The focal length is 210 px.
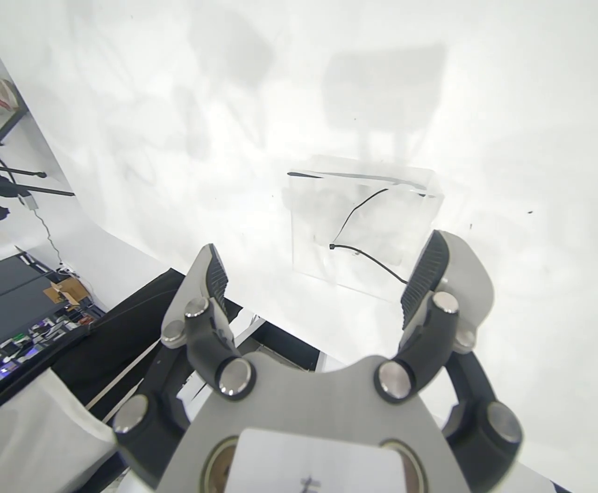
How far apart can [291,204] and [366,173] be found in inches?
3.07

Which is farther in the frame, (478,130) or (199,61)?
(199,61)

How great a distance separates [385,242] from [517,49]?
133 millimetres

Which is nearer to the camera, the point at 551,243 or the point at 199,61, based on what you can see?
the point at 551,243

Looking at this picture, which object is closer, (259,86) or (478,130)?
(478,130)

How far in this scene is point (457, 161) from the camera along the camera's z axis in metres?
0.13

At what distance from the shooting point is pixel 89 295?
3.30 metres

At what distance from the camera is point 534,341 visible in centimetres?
17.2

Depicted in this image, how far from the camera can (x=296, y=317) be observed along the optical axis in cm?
29.6

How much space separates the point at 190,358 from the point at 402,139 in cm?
15.8

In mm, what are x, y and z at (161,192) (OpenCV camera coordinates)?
(-200, -49, 268)

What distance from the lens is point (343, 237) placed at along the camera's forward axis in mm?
198

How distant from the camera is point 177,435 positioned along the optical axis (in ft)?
0.20

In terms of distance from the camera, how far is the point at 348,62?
0.13 m

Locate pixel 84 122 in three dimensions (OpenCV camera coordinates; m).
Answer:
(-0.285, -0.133, 0.255)

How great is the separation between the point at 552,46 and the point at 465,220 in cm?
9.3

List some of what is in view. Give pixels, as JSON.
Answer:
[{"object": "zip tie", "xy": [354, 207]}, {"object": "clear box", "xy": [308, 224]}]

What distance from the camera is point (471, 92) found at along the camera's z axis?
0.371ft
